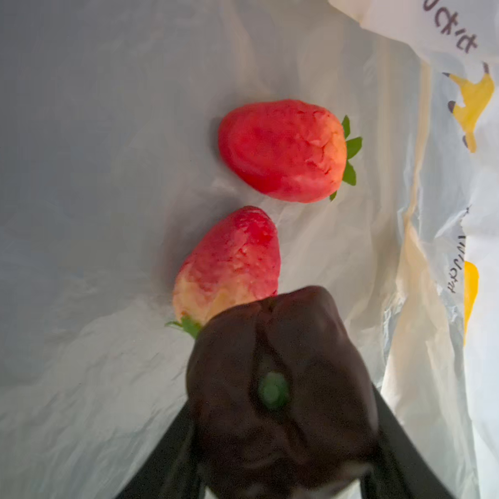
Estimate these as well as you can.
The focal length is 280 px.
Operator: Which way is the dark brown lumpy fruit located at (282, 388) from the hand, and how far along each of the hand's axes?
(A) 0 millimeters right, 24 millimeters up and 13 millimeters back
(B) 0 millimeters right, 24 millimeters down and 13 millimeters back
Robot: A
